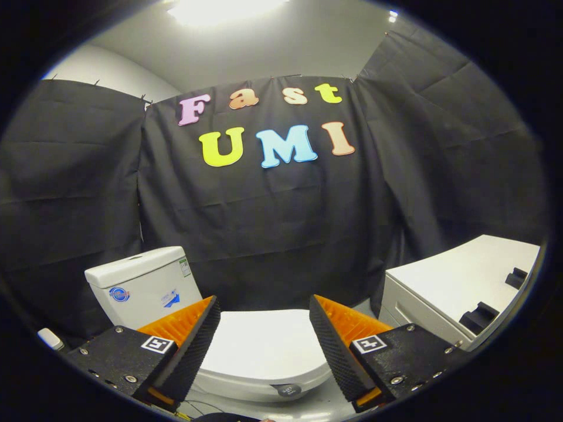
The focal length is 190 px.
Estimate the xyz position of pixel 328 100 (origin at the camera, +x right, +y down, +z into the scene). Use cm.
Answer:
(38.7, -100.7, 125.4)

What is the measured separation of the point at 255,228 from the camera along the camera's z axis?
1.104 m

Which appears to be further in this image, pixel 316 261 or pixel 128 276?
pixel 316 261

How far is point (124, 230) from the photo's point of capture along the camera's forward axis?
2.925 ft

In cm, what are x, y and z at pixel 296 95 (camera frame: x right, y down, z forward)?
(13.5, -106.0, 126.6)

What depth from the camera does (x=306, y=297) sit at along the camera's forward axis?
1066 mm

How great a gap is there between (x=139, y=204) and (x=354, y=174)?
1436mm

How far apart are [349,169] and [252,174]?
615 millimetres

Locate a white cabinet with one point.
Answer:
(447, 287)

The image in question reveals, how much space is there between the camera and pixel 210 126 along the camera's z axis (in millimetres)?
1216

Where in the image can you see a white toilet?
[253, 383]

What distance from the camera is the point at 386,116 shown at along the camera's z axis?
3.216ft

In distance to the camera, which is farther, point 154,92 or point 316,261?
point 154,92

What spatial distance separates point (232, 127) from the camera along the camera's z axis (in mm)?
1217

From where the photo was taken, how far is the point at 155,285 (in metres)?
0.387

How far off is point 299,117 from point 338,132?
296mm

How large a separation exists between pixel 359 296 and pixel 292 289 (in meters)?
0.469

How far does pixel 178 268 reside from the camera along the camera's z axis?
50.6 cm

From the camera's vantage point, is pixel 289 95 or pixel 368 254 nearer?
pixel 368 254
